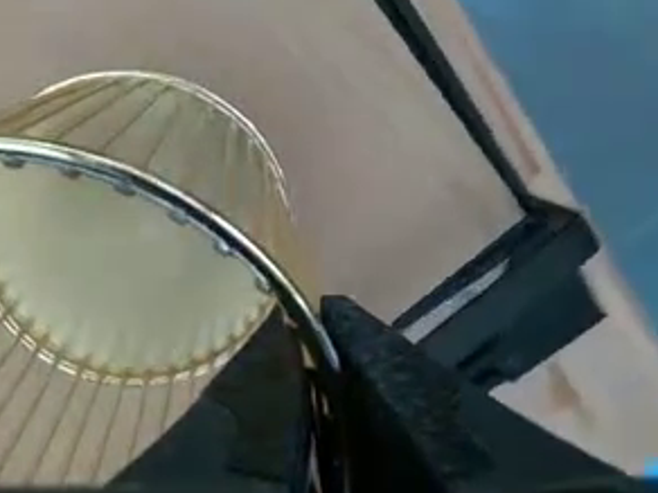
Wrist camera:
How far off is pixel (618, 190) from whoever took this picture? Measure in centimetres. About 111.0 cm.
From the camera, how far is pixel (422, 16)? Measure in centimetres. About 34.8 cm.
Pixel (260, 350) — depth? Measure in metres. About 0.087 m.
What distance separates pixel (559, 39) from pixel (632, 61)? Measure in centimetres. About 11.2 cm.
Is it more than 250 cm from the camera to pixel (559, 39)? No.
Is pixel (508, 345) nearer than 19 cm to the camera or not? No.
